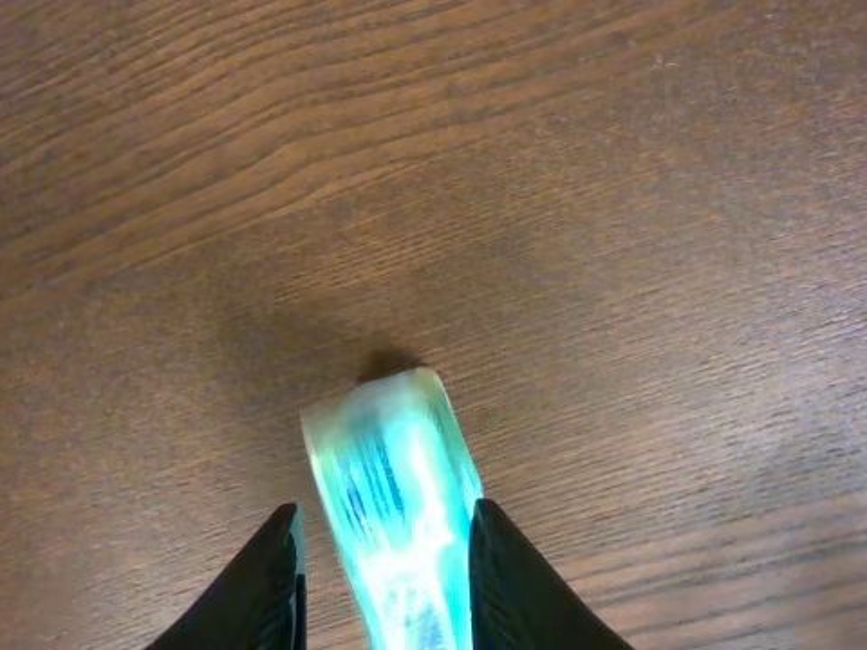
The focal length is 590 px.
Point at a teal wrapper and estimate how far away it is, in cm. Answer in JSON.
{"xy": [396, 475], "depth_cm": 12.5}
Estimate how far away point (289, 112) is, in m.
0.17
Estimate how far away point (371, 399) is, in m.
0.13
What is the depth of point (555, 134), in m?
0.16
